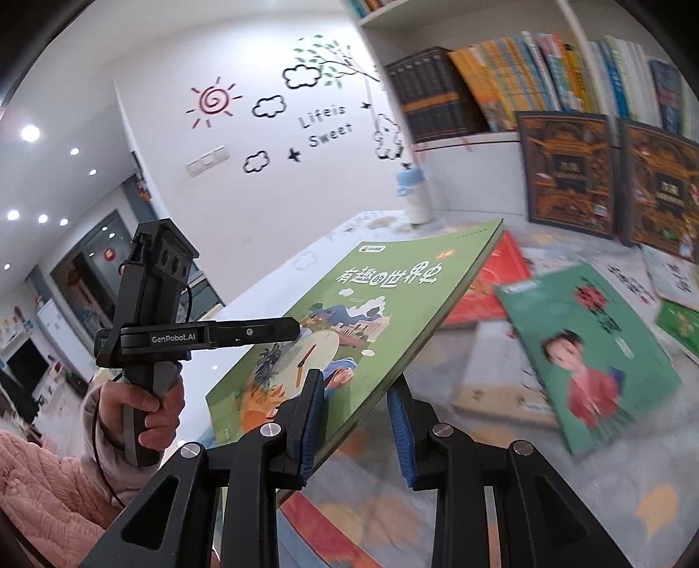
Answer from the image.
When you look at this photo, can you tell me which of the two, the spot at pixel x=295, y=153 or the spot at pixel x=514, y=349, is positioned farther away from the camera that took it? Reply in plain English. Out of the spot at pixel x=295, y=153 and the spot at pixel x=514, y=349, the one further from the camera is the spot at pixel x=295, y=153.
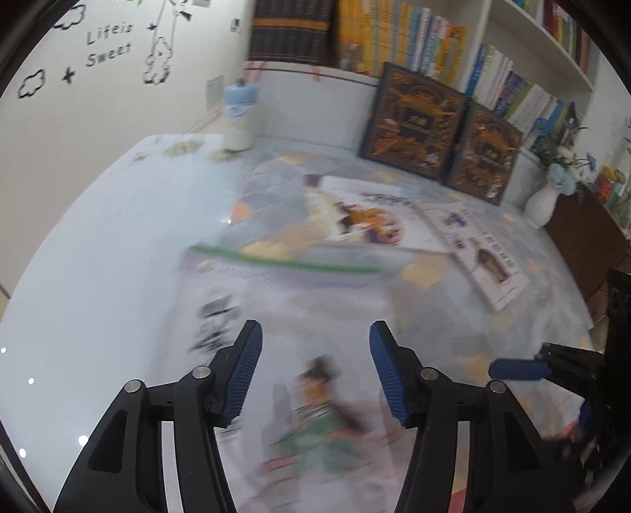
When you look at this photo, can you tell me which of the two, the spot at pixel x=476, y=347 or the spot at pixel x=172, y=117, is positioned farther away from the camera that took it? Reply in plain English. Out of the spot at pixel x=476, y=347 and the spot at pixel x=172, y=117, the one further from the camera is the spot at pixel x=172, y=117.
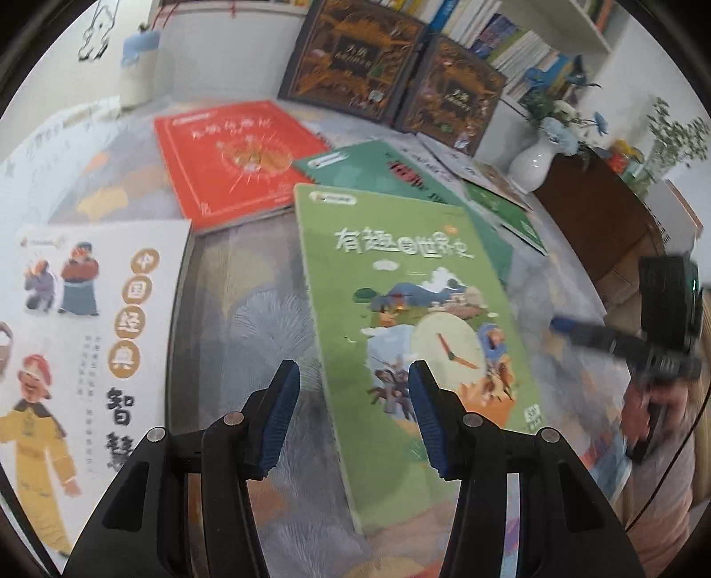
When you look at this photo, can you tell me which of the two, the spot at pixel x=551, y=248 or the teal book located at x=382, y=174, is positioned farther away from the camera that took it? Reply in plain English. Out of the spot at pixel x=551, y=248 and the teal book located at x=382, y=174, the one further from the camera is the spot at pixel x=551, y=248.
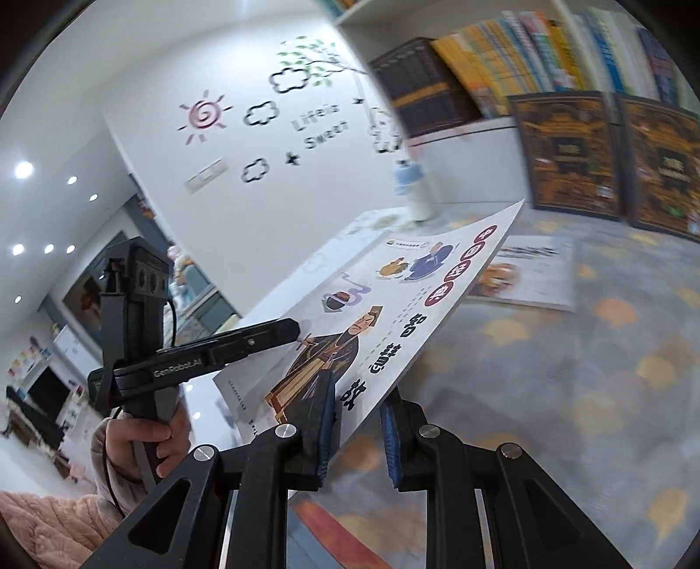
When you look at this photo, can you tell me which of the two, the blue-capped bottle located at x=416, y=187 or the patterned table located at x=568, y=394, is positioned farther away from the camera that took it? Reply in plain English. Out of the blue-capped bottle located at x=416, y=187 and the patterned table located at x=568, y=394, the one further from the camera is the blue-capped bottle.
